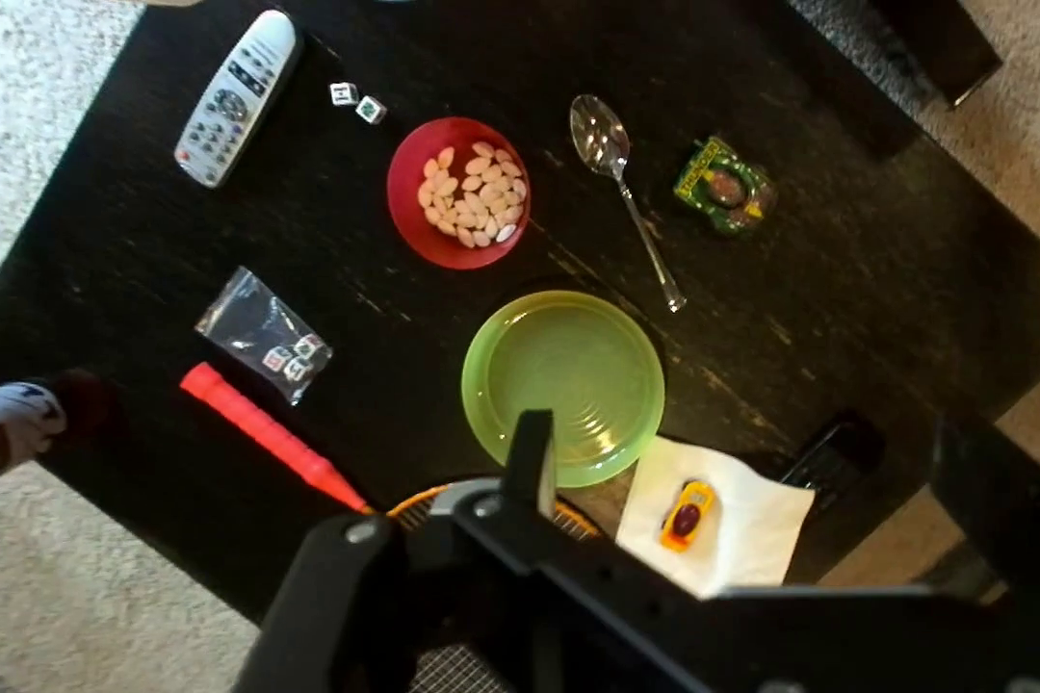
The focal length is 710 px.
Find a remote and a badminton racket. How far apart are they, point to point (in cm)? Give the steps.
Remote: at (239, 95), depth ~ 60.8 cm
Badminton racket: at (273, 432), depth ~ 69.1 cm
Offset across the image ~ 30.0 cm
Depth offset = 69.1 - 60.8 = 8.3 cm
Straight-line distance = sqrt(offset across the image**2 + depth offset**2) = sqrt(30.0**2 + 8.3**2) = 31.1 cm
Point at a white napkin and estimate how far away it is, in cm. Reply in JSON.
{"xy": [754, 525], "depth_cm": 68.1}
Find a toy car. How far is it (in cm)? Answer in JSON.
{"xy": [689, 516], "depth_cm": 68.5}
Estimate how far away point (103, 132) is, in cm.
64.7
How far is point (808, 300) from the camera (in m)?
0.619
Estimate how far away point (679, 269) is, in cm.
62.3
